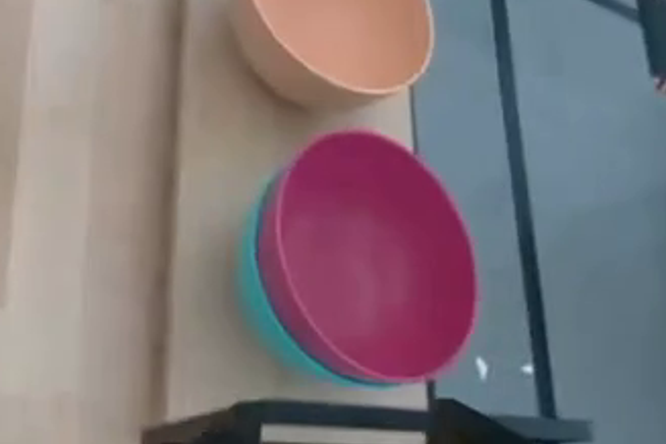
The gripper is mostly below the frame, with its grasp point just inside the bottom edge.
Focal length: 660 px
the teal bowl at (249, 278) sideways distance from gripper (mm): 27 left
the teal bowl at (249, 278) offset from fingertips along pointing direction (mm): 258
